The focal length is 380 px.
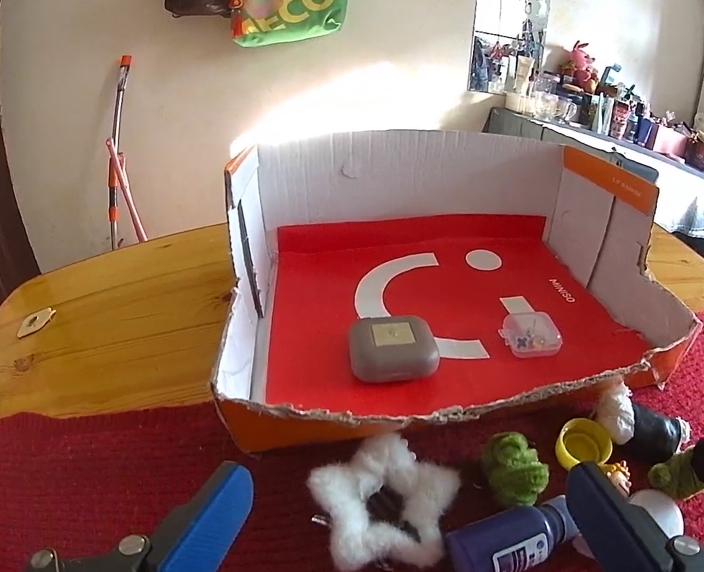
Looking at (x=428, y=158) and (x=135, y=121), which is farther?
(x=135, y=121)

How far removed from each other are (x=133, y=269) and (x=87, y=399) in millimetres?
190

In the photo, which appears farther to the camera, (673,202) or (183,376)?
(673,202)

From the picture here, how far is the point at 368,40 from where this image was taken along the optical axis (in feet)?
3.58

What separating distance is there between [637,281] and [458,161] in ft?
0.60

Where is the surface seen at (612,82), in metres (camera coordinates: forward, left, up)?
(1.117, -0.978, 0.891)

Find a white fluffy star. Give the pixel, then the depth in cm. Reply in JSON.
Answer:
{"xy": [386, 506], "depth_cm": 14.5}

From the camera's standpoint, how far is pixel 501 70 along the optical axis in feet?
3.76

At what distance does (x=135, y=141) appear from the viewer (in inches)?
47.68

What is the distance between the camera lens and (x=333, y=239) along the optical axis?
34.0 centimetres

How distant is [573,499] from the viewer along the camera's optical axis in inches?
3.12

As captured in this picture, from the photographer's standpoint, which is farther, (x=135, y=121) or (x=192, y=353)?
(x=135, y=121)

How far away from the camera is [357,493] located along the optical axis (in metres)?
0.14

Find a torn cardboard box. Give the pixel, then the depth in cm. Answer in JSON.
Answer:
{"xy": [408, 186], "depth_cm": 32.8}

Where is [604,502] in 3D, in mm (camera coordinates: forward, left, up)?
(66, -60, -51)

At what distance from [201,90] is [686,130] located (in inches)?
75.37

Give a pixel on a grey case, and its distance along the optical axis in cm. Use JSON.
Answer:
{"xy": [393, 349], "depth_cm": 20.6}

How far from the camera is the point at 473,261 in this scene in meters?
0.33

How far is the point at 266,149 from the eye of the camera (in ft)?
0.95

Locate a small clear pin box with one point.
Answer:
(530, 332)

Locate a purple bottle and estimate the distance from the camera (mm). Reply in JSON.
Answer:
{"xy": [510, 543], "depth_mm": 110}

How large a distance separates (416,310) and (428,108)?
1.18 metres
